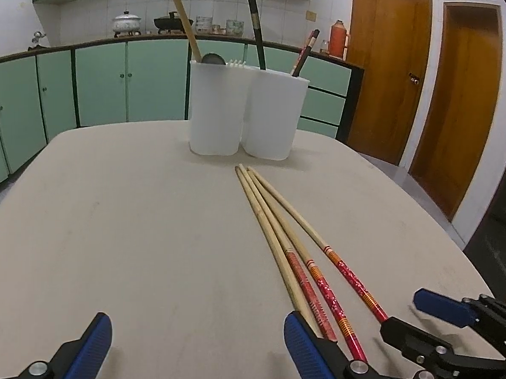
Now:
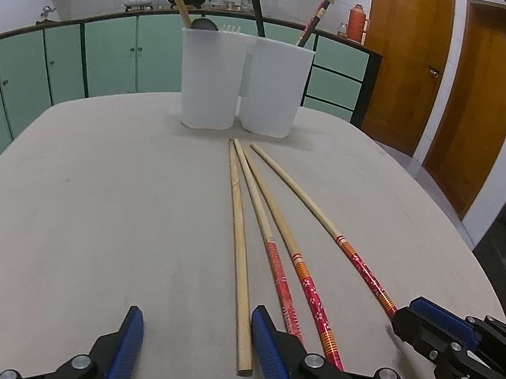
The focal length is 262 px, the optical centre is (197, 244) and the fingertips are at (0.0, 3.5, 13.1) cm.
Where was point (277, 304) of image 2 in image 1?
[307, 309]
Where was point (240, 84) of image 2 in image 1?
[243, 113]
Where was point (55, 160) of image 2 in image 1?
[78, 187]
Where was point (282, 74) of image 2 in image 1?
[281, 103]
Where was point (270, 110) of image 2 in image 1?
[271, 136]
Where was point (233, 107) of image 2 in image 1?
[238, 134]
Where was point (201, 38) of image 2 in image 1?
[209, 72]
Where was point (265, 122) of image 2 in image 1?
[266, 147]
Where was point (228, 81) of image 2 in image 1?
[234, 110]
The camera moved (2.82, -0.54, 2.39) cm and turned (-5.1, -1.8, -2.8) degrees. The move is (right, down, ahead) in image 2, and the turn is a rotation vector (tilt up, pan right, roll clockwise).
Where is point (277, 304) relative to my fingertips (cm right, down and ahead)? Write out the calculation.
In image 1: (307, 309)
Lens distortion: too large to triangulate
Depth ≈ 13.6 cm
Right of the camera ≈ 4.3 cm
Down from the camera ≈ 3.3 cm
From the fingertips = (right, down, depth) − fingertips = (4.3, 3.3, 13.6) − (0.0, 3.5, 13.1) = (4.3, -0.2, 0.5) cm
Would closing now pinch that exact spot? maybe
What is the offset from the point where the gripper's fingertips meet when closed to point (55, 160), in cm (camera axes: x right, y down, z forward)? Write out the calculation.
In image 1: (78, 187)
Lens distortion: too large to triangulate
Depth ≈ 22.6 cm
Right of the camera ≈ -14.3 cm
Down from the camera ≈ -8.4 cm
From the fingertips = (right, down, depth) − fingertips = (-14.3, -8.4, 22.6) − (0.0, 3.5, 13.1) = (-14.3, -11.9, 9.5) cm
Would closing now pinch that exact spot? no
